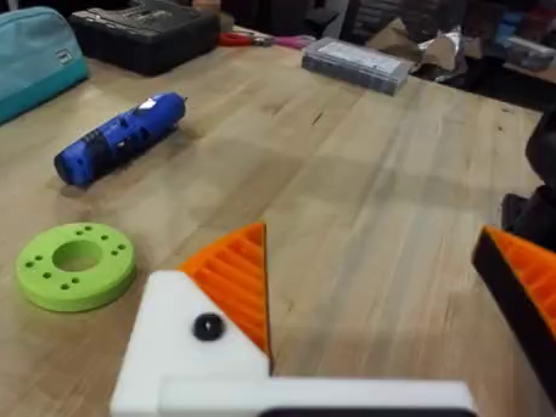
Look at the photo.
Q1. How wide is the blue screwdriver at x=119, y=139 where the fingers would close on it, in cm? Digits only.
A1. 4.7

